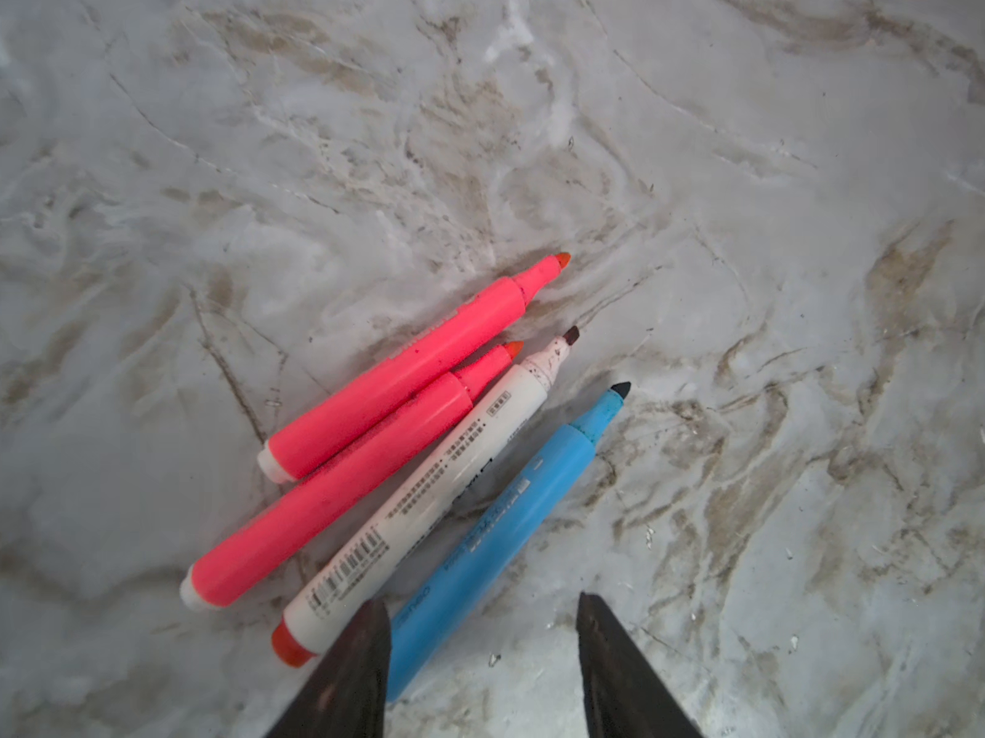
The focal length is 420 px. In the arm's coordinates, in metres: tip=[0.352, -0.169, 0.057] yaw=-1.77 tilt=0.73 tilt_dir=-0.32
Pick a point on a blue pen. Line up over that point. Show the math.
Blue pen: pixel (518, 504)
Where the gripper would land: (478, 591)
Offset right in the image ~ 0.013 m
Offset up in the image ~ 0.023 m
Image right, in the arm's axes = (cos(yaw), sin(yaw)) = (cos(-1.77), sin(-1.77)) = (-0.198, -0.980)
Image up, in the arm's axes = (-sin(yaw), cos(yaw)) = (0.980, -0.198)
Move = offset right * image right + offset up * image up = 0.013 * (-0.198, -0.980) + 0.023 * (0.980, -0.198) = (0.020, -0.017) m
Target = tip + move = (0.352, -0.169) + (0.020, -0.017) = (0.372, -0.186) m
Length of the move = sqrt(0.020**2 + (-0.017)**2) = 0.026 m
Lined up before the move (within 0.02 m)? 0.026 >= 0.02, so no
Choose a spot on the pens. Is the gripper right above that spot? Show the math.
Pens: pixel (350, 470)
Where the gripper would land: (478, 591)
Offset right in the image ~ -0.039 m
Offset up in the image ~ 0.033 m
Image right, in the arm's axes = (cos(yaw), sin(yaw)) = (cos(-1.77), sin(-1.77)) = (-0.198, -0.980)
Image up, in the arm's axes = (-sin(yaw), cos(yaw)) = (0.980, -0.198)
Move = offset right * image right + offset up * image up = -0.039 * (-0.198, -0.980) + 0.033 * (0.980, -0.198) = (0.040, 0.032) m
Target = tip + move = (0.352, -0.169) + (0.040, 0.032) = (0.392, -0.137) m
Length of the move = sqrt(0.040**2 + 0.032**2) = 0.051 m
Lined up (within 0.02 m)? 0.051 >= 0.02, so no
